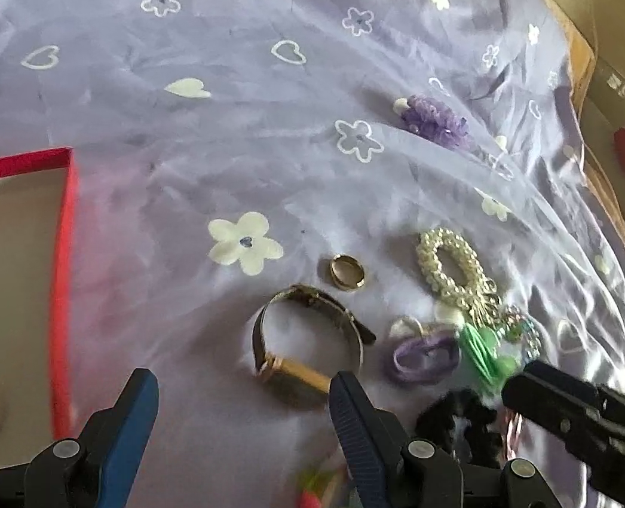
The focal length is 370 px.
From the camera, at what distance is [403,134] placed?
1.055 ft

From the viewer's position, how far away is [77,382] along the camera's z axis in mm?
130

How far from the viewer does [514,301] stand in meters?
0.265

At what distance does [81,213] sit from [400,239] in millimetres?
204

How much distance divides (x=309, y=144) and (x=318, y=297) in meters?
0.129

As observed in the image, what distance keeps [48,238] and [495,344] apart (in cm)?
27.3

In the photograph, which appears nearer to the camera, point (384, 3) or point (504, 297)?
point (504, 297)

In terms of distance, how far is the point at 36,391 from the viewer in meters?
0.118

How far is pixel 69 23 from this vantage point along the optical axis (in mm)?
248

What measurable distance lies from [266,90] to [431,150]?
160 mm

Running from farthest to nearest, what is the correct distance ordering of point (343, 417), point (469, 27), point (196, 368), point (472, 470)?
point (469, 27) → point (196, 368) → point (343, 417) → point (472, 470)

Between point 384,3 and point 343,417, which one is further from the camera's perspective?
point 384,3

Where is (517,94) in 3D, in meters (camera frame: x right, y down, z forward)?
(0.372, -0.281, 0.533)

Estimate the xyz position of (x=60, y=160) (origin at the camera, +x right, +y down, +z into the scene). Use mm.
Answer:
(-143, -59, 173)

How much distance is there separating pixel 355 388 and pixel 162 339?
100mm

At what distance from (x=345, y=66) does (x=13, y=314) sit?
389 millimetres

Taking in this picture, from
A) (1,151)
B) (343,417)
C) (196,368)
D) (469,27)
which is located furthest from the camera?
(469,27)

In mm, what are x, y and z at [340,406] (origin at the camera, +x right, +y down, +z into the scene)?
(9, 43, 100)

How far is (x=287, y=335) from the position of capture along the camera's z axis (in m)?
0.181

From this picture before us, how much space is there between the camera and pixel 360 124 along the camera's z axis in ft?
0.977

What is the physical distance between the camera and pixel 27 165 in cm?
16.7

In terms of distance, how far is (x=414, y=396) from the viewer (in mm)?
184
